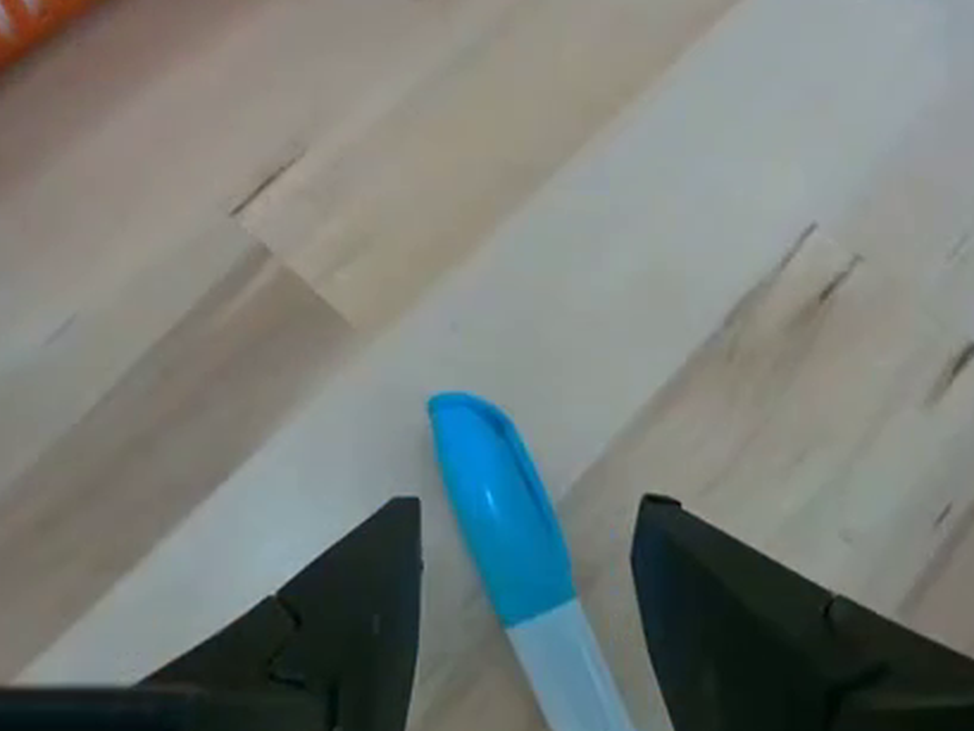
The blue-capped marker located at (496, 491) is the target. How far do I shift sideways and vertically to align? Left: 0.2 inches, then up: 0.0 inches.
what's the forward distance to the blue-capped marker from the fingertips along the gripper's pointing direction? Around 0.5 inches.
